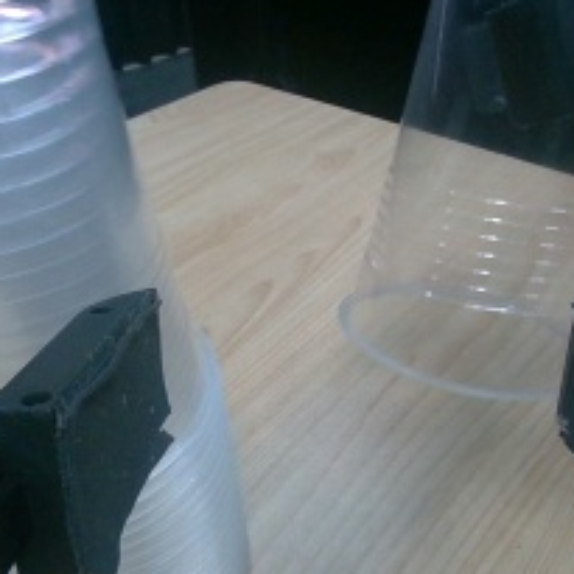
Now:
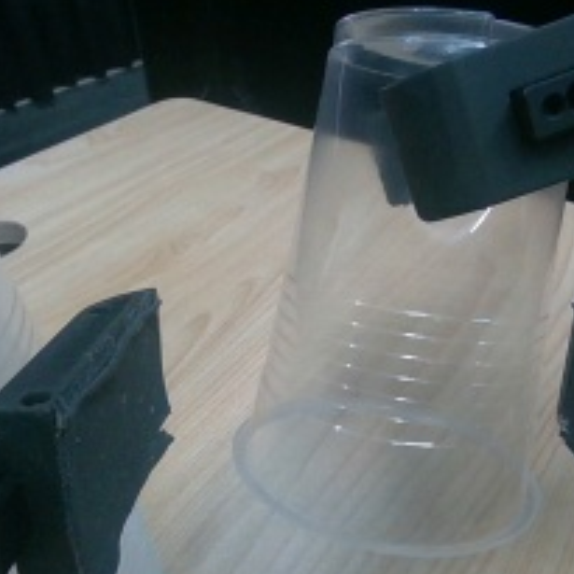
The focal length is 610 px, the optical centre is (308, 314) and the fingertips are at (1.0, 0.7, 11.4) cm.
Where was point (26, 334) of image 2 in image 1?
[164, 263]
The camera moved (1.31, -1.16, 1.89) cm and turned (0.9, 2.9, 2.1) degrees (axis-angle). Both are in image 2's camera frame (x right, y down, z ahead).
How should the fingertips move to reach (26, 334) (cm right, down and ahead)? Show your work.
Same point in image 1: (164, 263)
Lens distortion: small
With the camera's turn undone = (164, 263) rotated by (-0.9, -2.9, -2.1) degrees = (130, 278)
Shift in x = 130 - 26 = 104 px
Pixels from centre = 130 - 308 = -178 px
Depth = (focal length * move right - pixels from centre * move ahead) / shift = (610 * 1.31 - (-178) * 1.89) / 104 = (799.1 - (-336.42)) / 104 = 1135.52 / 104 = 10.9 cm
Right of the camera = (x - centre x) * depth / focal length = (26 - 308) * 10.9 / 610 = -5.0 cm
Down from the camera = (y - centre y) * depth / focal length = (334 - 314) * 10.9 / 610 = 0.4 cm
Offset = (right, down, depth) - fingertips = (-5.0, 0.4, 10.9) - (1.0, 0.7, 11.4) = (-6.0, -0.3, -0.5) cm
If I closed now, would that point be between the fingertips? no
